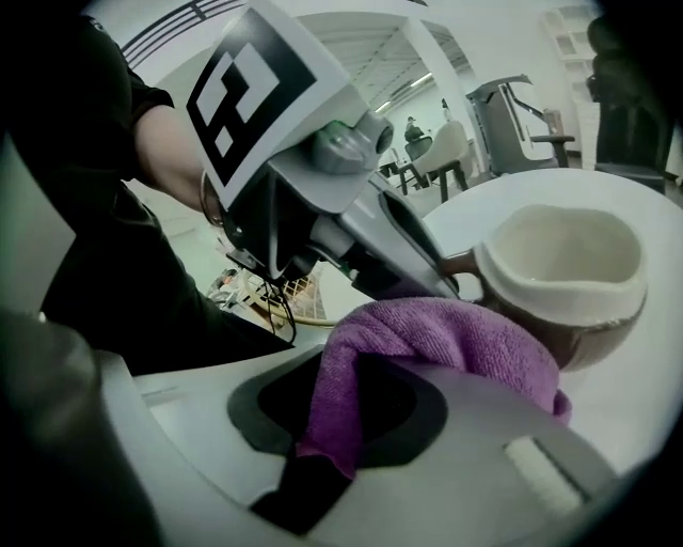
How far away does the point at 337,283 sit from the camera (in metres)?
0.588

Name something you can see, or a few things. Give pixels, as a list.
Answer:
- mug (566,279)
- purple cloth (448,343)

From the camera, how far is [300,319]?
288mm

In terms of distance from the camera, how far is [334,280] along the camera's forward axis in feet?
1.998

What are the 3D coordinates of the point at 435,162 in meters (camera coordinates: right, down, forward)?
(0.581, -0.651, 0.810)

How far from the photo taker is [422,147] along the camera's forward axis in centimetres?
207.4

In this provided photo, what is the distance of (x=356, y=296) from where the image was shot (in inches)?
19.36

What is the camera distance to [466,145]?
0.538 m

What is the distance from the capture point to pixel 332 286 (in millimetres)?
587

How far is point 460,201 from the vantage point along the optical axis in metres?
0.243
